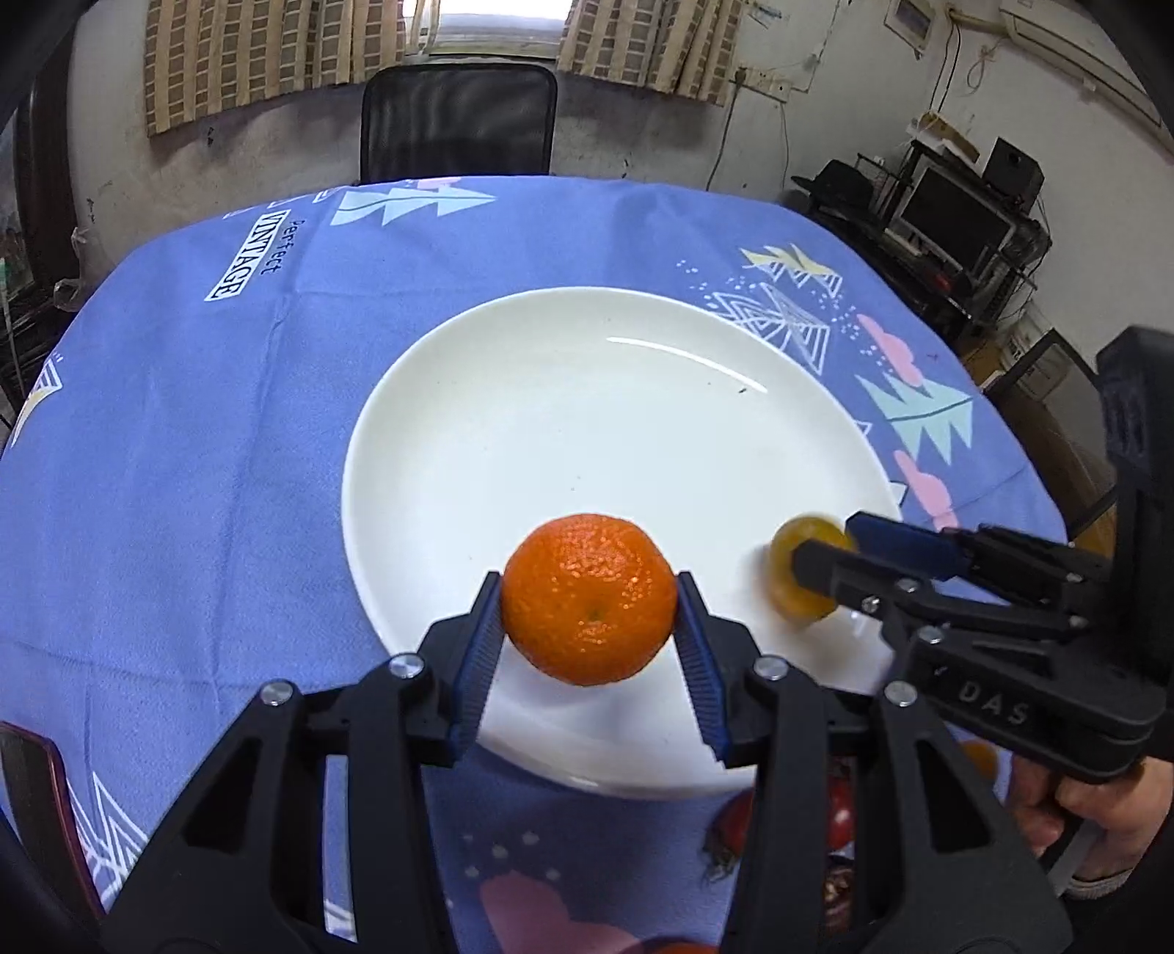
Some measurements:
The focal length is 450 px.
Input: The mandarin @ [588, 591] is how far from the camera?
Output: Approximately 9.2 cm
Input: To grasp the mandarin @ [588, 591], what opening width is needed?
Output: Approximately 4.1 cm
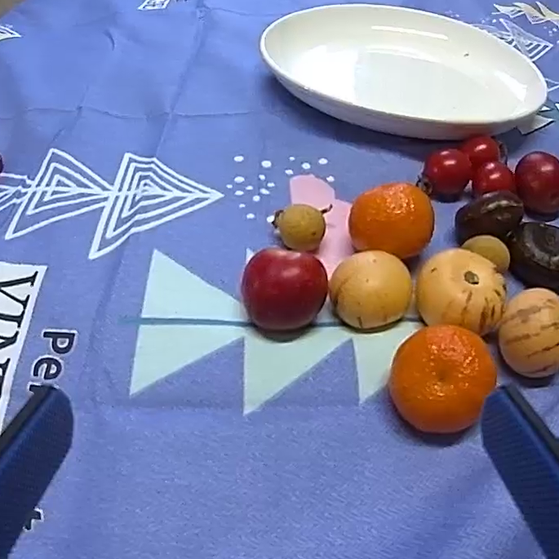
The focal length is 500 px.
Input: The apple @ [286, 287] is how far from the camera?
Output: Approximately 21.8 cm
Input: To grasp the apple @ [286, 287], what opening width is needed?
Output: Approximately 3.9 cm
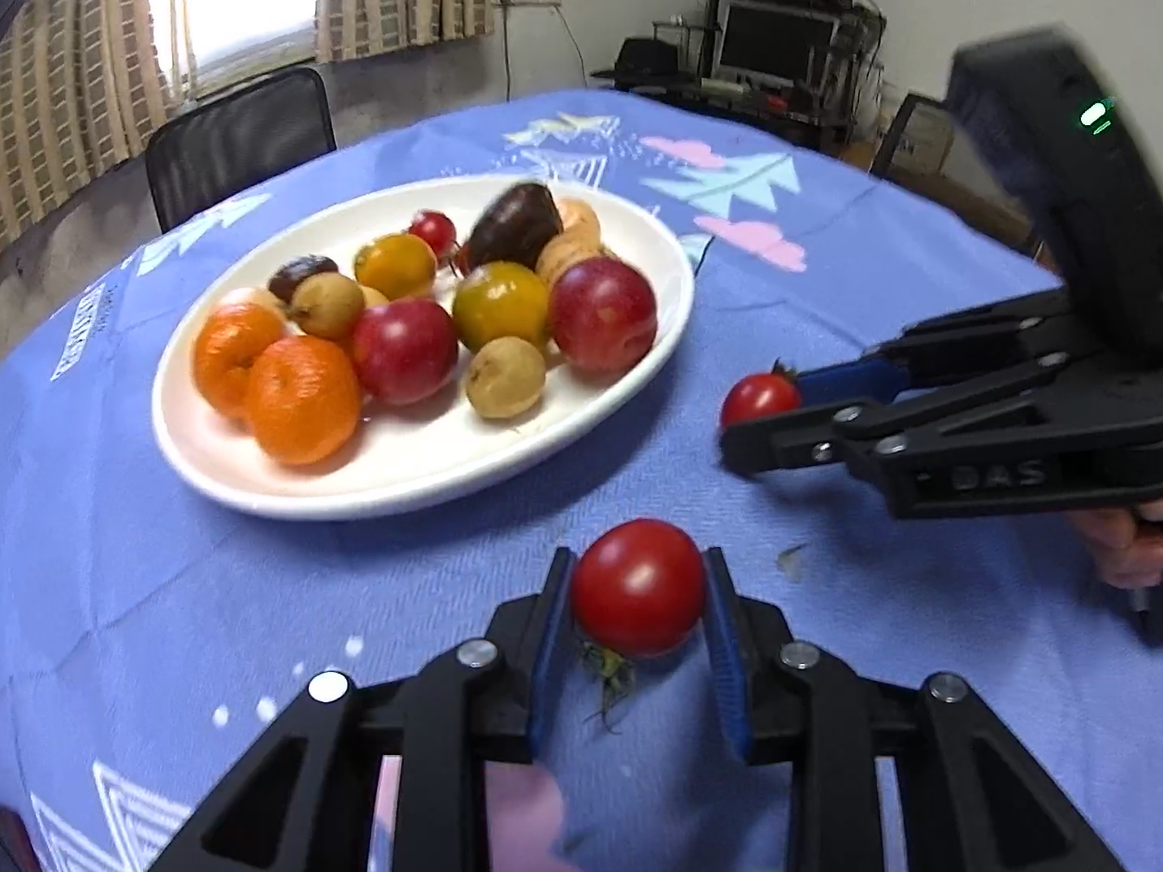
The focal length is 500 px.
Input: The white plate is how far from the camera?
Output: Approximately 15.6 cm
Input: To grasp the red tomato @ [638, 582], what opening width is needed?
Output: Approximately 2.8 cm
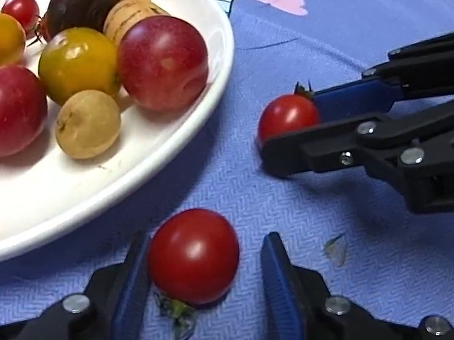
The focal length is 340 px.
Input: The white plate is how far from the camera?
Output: Approximately 12.4 cm
